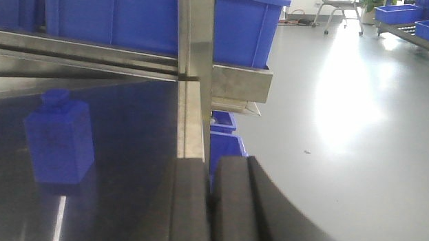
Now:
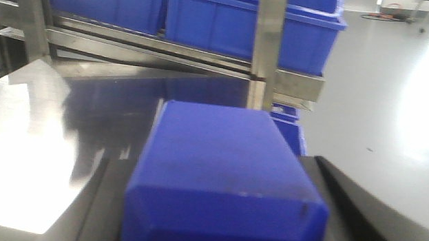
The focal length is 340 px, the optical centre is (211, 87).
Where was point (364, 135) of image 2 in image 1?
[296, 137]
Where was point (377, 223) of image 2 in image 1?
on the gripper
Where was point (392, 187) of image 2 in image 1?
[335, 189]
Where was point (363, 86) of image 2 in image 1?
[285, 88]
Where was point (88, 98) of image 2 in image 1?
out of view
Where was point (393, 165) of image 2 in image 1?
[330, 165]
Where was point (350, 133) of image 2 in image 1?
[282, 137]
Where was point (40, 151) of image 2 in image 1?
out of view
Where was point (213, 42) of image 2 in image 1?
[120, 34]
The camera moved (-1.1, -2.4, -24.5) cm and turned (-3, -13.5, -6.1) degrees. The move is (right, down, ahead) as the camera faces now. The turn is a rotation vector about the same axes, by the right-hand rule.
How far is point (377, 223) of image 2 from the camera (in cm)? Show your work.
Same point in image 1: it moves with the camera, so can't triangulate
Depth ~ 7.5 cm
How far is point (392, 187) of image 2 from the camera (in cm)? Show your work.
Same point in image 1: (335, 189)
Lens distortion: small
With the camera's turn undone = (335, 189) rotated by (3, 13.5, 6.1) degrees = (421, 199)
Disparity in x = 421 - 392 = 29 px
Pixels from centre = 421 - 211 = 210 px
Depth = (focal length * move right - pixels from centre * move ahead) / disparity = (340 * (-1.1) - 210 * (-24.5)) / 29 = (-374 - (-5145)) / 29 = 4771 / 29 = 164.5 cm
